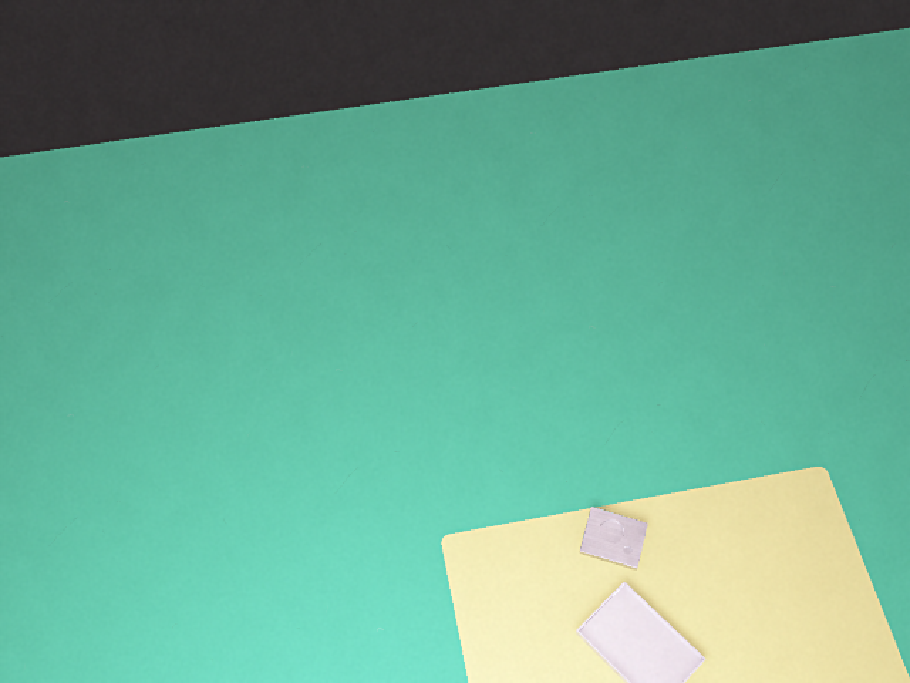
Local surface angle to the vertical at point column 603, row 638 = 90°
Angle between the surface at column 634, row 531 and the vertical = 90°
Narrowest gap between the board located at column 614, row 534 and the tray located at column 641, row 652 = 0.7 in
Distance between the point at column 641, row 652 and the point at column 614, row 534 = 5.0 in
